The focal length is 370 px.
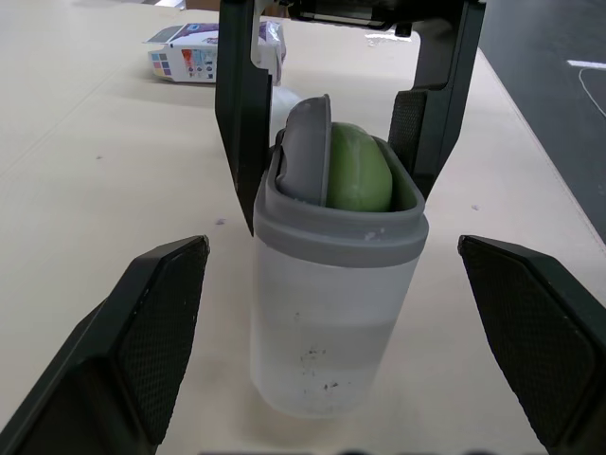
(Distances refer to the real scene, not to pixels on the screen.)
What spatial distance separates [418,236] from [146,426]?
2.69 inches

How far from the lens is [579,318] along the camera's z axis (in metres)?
0.062

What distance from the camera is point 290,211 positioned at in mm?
83

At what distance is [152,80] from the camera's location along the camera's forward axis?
13.73 inches

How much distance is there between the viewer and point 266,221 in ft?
0.288

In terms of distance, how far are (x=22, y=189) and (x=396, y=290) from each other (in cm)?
25.5

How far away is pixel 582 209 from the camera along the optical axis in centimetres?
24.8

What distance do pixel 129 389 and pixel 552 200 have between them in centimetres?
27.9

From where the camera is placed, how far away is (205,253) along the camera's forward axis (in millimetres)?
97

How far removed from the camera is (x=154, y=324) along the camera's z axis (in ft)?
0.221

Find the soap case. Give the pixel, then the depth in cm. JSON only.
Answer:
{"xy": [331, 322], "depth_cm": 9.5}

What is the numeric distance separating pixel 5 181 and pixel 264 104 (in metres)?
0.228

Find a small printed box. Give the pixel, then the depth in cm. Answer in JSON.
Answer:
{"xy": [190, 63], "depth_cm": 31.9}

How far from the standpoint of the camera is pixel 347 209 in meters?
0.086

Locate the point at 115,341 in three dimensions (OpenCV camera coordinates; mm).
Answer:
(-30, 18, 58)

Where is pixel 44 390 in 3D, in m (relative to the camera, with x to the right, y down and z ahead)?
(-0.038, 0.024, 0.054)

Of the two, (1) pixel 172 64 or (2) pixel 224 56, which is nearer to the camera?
(2) pixel 224 56

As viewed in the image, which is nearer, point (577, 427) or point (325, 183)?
point (577, 427)
